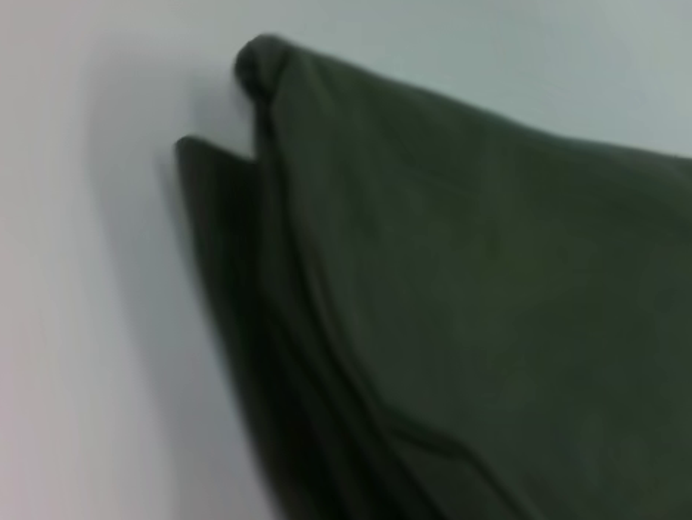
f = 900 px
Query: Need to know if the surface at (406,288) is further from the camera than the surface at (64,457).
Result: yep
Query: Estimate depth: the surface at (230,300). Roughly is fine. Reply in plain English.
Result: The surface at (230,300) has a depth from the camera of 26 centimeters.
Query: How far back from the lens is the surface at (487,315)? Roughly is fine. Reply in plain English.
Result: The scene depth at the surface at (487,315) is 30 centimeters.
